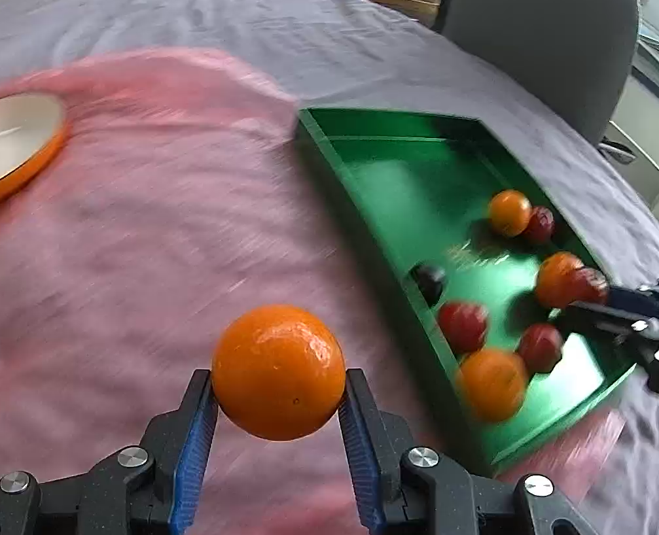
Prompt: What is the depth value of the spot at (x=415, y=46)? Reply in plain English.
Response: Relative to the camera, the spot at (x=415, y=46) sits at a depth of 59.8 cm.

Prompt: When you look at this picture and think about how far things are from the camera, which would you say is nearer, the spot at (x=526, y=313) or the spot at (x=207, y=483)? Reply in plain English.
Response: Measured from the camera, the closer of the spot at (x=526, y=313) and the spot at (x=207, y=483) is the spot at (x=207, y=483).

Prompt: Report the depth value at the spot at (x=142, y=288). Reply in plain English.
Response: Along the camera's viewing axis, the spot at (x=142, y=288) is 20.1 cm out.

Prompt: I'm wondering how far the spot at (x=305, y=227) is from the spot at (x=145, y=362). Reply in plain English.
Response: Between the spot at (x=145, y=362) and the spot at (x=305, y=227), the distance is 13.4 cm.

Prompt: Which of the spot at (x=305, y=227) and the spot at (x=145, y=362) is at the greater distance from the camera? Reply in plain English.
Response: Of the spot at (x=305, y=227) and the spot at (x=145, y=362), the one sitting further away is the spot at (x=305, y=227).

